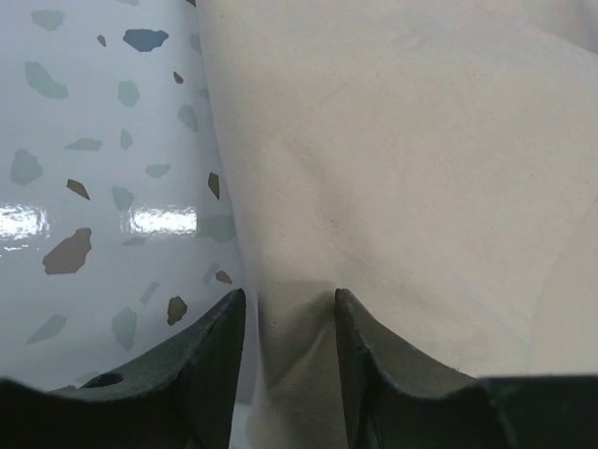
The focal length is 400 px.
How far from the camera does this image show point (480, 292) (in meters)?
0.198

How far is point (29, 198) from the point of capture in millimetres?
160

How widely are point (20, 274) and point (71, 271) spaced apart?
17mm

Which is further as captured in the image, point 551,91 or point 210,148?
point 551,91

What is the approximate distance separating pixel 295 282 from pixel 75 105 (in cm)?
12.0

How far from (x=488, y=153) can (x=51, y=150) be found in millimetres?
214

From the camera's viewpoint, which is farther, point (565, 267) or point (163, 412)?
point (565, 267)

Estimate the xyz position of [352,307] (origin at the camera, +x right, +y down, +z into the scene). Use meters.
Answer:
(0.017, 0.025, 0.121)

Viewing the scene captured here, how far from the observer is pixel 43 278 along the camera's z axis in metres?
0.158

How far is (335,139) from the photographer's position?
0.615ft

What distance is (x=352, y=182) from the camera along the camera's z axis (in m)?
0.185

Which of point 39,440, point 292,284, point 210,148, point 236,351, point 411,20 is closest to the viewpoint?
point 39,440

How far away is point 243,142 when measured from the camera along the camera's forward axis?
173 millimetres

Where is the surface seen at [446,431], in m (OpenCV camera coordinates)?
(0.017, 0.023, 0.043)

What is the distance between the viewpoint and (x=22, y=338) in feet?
0.502

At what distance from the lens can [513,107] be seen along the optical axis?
224mm

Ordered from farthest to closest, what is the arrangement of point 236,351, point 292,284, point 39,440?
point 292,284 → point 236,351 → point 39,440

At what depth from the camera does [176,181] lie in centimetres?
18.4

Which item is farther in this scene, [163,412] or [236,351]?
[236,351]

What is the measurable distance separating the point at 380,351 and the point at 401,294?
0.099 metres

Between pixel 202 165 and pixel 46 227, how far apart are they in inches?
2.73

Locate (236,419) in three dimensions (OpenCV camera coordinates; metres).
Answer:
(-0.028, 0.088, 0.177)

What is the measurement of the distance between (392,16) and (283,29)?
66 mm
